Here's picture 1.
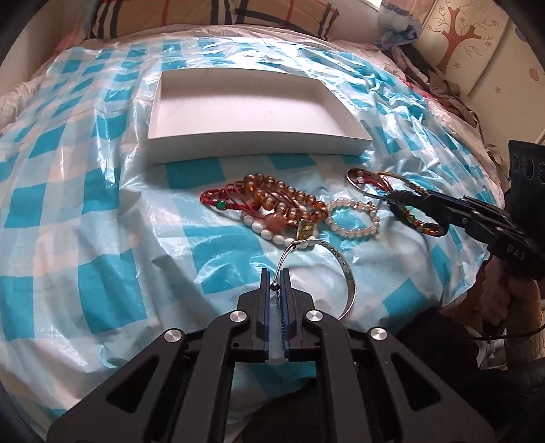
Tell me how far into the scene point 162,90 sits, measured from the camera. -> 0.247 meters.
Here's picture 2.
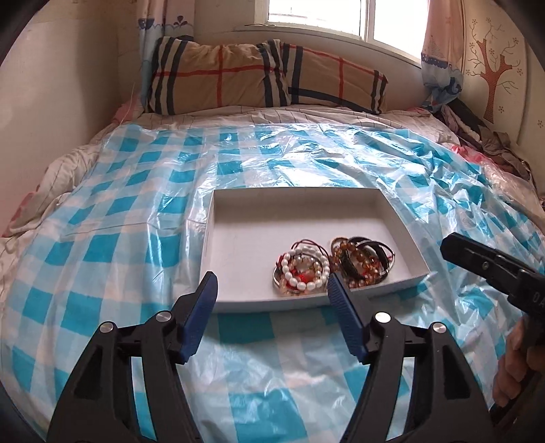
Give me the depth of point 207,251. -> 0.250 meters.
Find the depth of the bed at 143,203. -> 0.321 meters.
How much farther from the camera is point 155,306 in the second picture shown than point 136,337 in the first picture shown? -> 0.108 meters.
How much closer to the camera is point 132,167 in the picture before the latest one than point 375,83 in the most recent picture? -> 0.666 meters.
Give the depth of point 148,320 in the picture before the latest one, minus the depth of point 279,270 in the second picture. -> -0.148 meters.
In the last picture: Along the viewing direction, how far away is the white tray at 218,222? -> 0.311 meters.
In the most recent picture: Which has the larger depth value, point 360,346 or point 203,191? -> Point 203,191.
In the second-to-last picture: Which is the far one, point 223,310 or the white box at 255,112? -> The white box at 255,112.
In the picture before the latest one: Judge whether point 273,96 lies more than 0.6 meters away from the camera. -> No.
